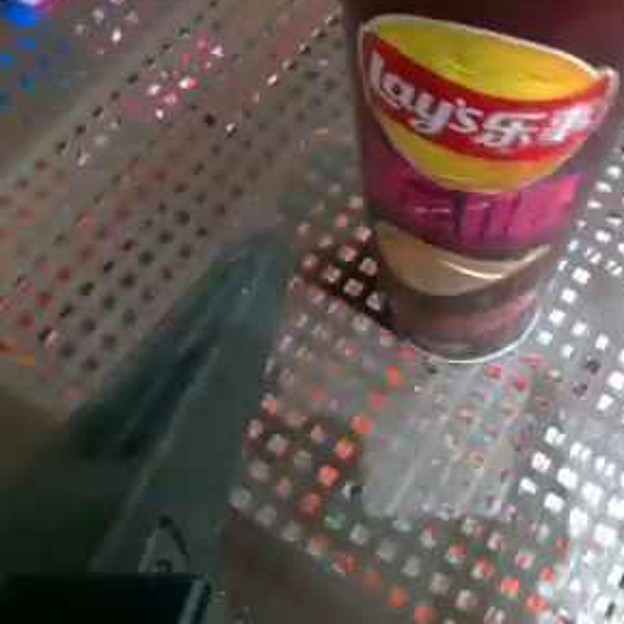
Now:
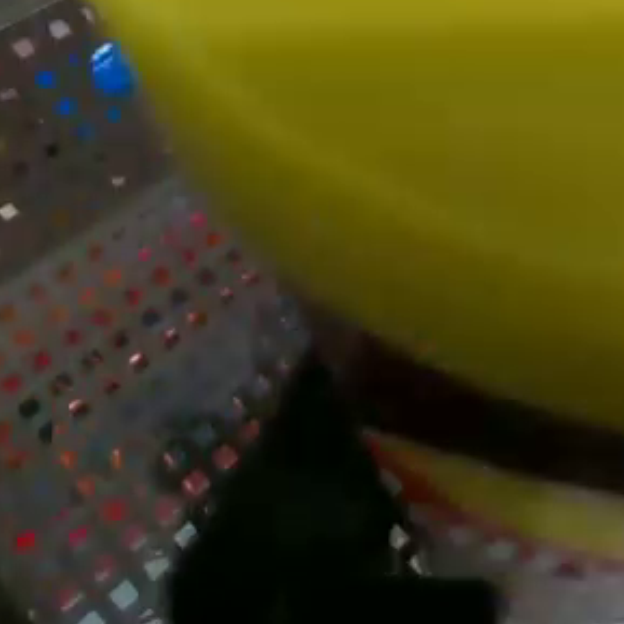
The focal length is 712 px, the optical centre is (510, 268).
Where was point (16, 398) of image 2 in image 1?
[10, 279]
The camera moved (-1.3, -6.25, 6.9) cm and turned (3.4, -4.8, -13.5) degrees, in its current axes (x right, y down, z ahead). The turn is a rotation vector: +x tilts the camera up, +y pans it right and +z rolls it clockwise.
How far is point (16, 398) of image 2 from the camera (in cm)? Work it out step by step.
Match in image 1: (10, 279)
Lens distortion: small
With the camera's turn undone = (10, 279) rotated by (-3.4, 4.8, 13.5) degrees = (100, 215)
Shift in y = 215 - 398 = -183 px
Pixels from centre = 215 - 268 = -53 px
Depth = (focal length * move down - pixels from centre * move ahead) / shift = (712 * (-6.25) - (-53) * 6.9) / (-183) = (-4450 - (-365.7)) / (-183) = -4084.3 / (-183) = 22.3 cm
